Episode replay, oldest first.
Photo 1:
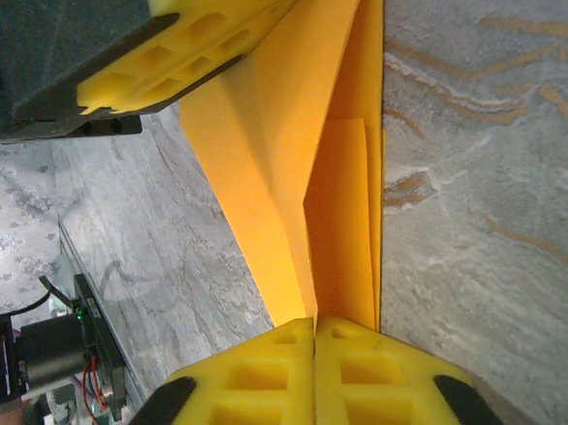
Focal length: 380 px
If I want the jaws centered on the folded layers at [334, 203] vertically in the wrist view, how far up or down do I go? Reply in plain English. Approximately 3.1 cm up.
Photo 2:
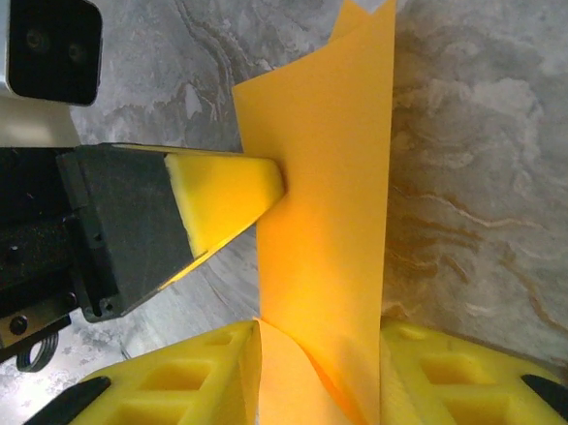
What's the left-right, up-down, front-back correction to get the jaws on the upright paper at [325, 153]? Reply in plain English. The move is 0.3 cm to the right, 3.2 cm up and 4.4 cm forward.
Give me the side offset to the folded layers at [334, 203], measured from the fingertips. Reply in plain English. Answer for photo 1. It's 0.4 cm to the right.
